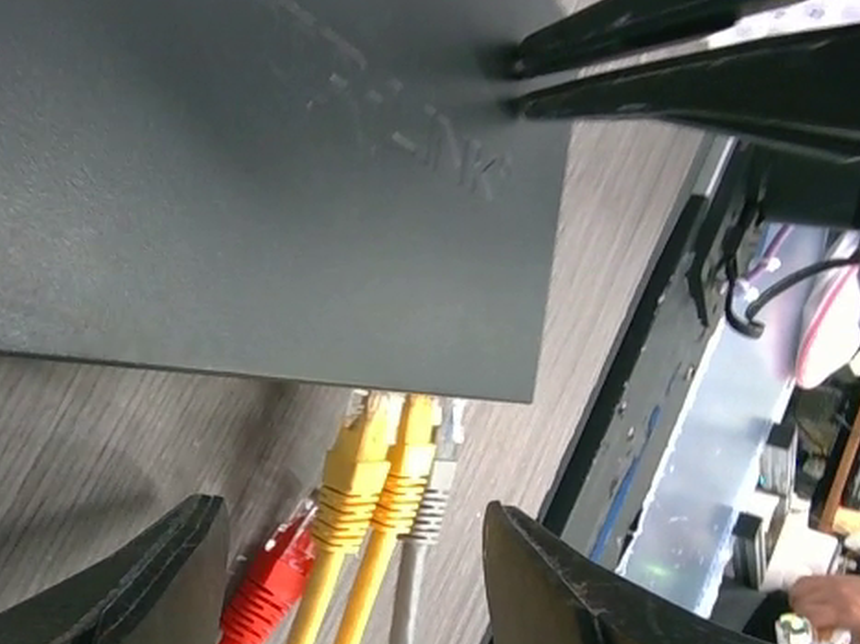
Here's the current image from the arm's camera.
In the image, which direction should the grey plug at column 428, row 505 be nudged to increase its distance from the red plug at column 262, row 597, right or left?
=> right
If you widened the canvas to add room next to the grey plug at column 428, row 505 on the side away from the red plug at column 262, row 597, which edge would you extend, left or right?
=> right
